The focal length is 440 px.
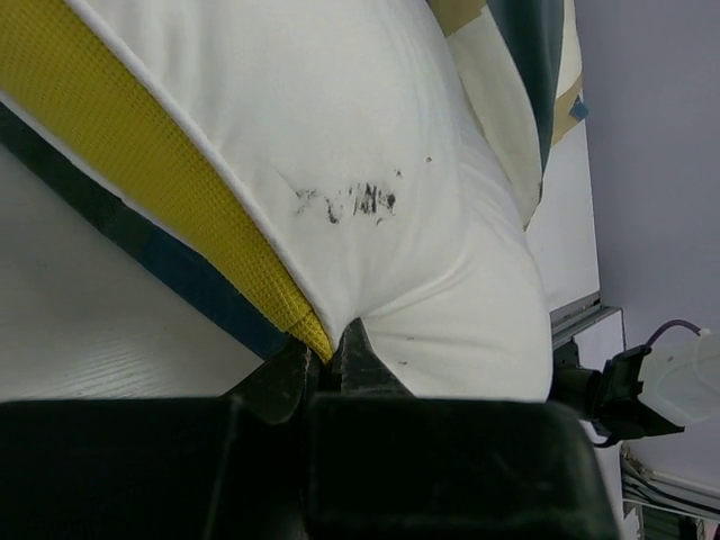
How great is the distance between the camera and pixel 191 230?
4.50 inches

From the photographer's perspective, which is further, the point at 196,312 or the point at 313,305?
the point at 196,312

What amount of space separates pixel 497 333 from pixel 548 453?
167 millimetres

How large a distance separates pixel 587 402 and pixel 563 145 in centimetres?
35.4

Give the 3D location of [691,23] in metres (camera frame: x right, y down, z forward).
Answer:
(0.476, -0.352, 0.615)

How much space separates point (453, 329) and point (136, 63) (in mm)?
135

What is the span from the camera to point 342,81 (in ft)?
0.446

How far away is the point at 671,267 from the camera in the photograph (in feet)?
2.227

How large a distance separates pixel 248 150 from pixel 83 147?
40mm

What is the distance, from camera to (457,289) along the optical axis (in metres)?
0.180

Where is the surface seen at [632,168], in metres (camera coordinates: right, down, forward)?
(0.446, -0.168, 0.692)

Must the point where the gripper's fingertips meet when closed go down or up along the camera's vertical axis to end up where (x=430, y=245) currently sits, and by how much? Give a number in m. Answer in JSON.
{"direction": "up", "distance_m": 0.027}

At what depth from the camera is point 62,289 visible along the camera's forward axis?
0.738ft

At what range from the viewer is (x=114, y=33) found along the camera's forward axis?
0.320 feet

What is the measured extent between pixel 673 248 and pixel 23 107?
2.654 ft

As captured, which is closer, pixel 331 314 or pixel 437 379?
pixel 331 314

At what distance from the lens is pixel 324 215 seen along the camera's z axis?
0.401ft

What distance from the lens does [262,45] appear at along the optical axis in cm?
11.9

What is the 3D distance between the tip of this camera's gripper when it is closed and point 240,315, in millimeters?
149

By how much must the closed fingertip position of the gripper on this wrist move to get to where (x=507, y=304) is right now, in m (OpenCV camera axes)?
(0.077, -0.003, 0.054)

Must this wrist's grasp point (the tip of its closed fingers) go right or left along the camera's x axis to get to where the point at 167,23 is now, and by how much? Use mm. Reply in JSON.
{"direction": "left", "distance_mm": 39}

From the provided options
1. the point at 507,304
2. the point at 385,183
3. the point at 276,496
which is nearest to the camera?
the point at 276,496

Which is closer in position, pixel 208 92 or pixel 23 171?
pixel 208 92

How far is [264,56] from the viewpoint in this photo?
11.9cm

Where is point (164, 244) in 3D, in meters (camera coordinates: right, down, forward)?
(-0.106, -0.017, 0.250)

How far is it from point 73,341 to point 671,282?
789mm

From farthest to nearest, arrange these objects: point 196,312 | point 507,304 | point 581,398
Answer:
point 581,398 > point 196,312 > point 507,304
